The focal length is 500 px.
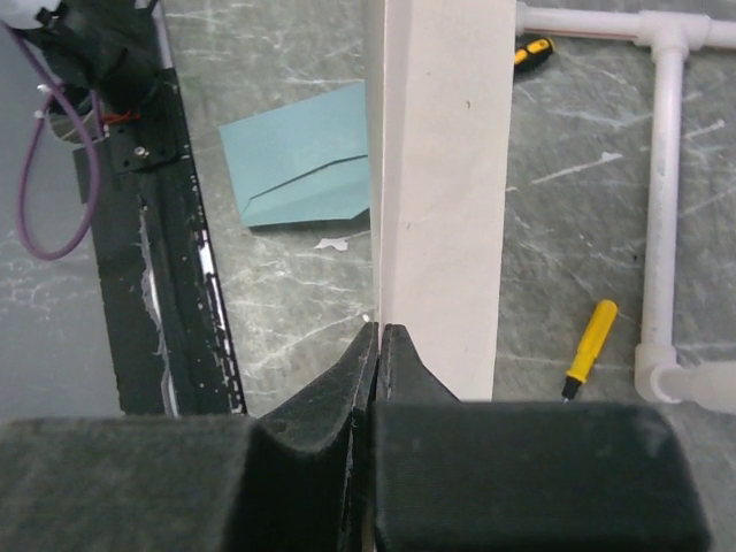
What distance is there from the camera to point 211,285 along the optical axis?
519mm

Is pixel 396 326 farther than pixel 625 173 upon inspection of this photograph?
No

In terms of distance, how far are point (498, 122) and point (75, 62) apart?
456mm

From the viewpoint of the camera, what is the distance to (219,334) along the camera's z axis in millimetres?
507

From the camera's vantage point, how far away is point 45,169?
57.1 cm

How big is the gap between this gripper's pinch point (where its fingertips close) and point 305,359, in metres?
0.353

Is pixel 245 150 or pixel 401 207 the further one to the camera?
pixel 245 150

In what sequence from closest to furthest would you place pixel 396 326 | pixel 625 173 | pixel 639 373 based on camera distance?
pixel 396 326
pixel 639 373
pixel 625 173

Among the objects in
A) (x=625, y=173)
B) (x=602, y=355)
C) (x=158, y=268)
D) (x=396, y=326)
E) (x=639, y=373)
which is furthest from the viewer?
(x=158, y=268)

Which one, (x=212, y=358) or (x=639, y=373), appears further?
(x=212, y=358)

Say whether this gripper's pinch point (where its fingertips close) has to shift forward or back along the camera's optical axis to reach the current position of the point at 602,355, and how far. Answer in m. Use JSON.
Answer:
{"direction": "forward", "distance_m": 0.304}

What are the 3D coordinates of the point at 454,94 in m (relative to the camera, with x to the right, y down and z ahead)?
(0.026, -0.055, 0.148)

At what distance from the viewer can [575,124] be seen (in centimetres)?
50.6

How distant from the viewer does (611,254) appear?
472 mm

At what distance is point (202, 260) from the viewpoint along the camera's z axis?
0.527m

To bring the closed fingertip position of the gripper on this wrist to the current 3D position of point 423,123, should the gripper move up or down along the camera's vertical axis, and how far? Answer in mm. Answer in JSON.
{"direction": "up", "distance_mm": 64}

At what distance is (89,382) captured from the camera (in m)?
0.511

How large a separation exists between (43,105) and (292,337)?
40.0cm

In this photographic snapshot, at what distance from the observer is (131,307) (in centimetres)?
52.1

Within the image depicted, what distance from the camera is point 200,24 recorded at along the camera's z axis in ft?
1.943

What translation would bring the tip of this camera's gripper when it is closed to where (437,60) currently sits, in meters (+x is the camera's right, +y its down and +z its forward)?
(0.016, -0.083, -0.002)

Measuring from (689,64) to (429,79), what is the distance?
509mm

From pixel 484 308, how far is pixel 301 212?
38.7cm

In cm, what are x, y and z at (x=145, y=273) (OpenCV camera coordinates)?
(-22.7, -0.3, 52.7)

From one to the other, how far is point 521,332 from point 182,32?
1.680ft

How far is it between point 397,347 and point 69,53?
478mm

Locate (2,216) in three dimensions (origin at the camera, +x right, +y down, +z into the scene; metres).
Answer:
(-0.394, -0.064, 0.565)
